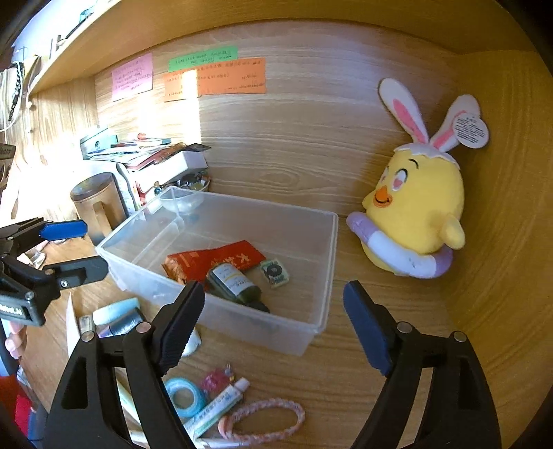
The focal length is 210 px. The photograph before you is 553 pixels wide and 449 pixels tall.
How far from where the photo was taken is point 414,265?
0.189 m

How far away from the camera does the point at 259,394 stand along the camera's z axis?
153 millimetres

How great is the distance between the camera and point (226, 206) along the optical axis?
0.976 feet

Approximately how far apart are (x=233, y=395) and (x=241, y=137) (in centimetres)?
37.2

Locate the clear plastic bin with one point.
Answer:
(325, 276)

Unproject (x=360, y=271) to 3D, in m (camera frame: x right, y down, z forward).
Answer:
(0.123, 0.060, 0.280)

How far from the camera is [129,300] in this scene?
0.698ft

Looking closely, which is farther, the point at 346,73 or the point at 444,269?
the point at 346,73

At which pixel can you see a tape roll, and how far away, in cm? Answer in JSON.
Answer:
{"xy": [183, 395], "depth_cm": 14.2}

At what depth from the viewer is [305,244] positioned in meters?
0.296

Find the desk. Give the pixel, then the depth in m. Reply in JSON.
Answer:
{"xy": [334, 380], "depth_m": 0.163}

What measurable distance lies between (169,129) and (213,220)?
0.758 feet

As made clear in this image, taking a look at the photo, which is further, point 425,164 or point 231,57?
point 231,57

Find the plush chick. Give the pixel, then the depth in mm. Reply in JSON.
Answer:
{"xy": [414, 214], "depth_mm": 199}

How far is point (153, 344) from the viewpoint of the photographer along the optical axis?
0.062 m

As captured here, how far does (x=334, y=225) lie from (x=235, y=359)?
18.3 centimetres

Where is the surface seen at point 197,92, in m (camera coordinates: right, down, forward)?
(-0.136, -0.249, 0.314)

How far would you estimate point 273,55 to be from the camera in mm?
254

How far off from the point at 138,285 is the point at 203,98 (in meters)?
0.325

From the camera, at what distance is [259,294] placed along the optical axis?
212 mm

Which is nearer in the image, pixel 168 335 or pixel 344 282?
pixel 168 335
